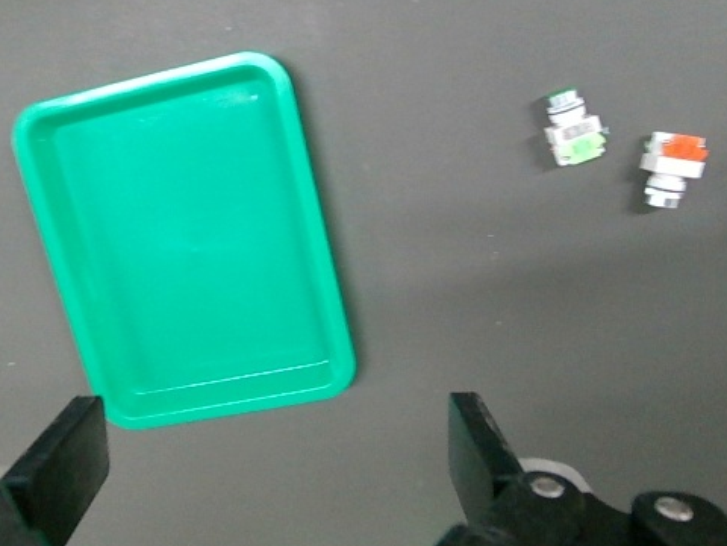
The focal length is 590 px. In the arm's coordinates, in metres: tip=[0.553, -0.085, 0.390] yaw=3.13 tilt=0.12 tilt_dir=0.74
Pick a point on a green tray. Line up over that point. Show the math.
Green tray: at (168, 181)
Where the gripper would land: (343, 205)
Gap right in the picture ≈ -0.166 m
Gap up in the picture ≈ 0.025 m
Picture right, in the arm's axes = (cos(yaw), sin(yaw)) = (cos(3.13), sin(3.13)) = (-1.000, 0.012)
Picture up, in the arm's axes = (-sin(yaw), cos(yaw)) = (-0.012, -1.000)
Move = gap right · picture right + gap up · picture up = -0.166 · (-1.000, 0.012) + 0.025 · (-0.012, -1.000) = (0.166, -0.027) m
Target = tip + move = (0.553, -0.085) + (0.166, -0.027) = (0.719, -0.112) m
Distance to move = √(0.166² + (-0.027)²) = 0.168 m
Lined up before moving (within 0.02 m)? 0.168 ≥ 0.02, so no
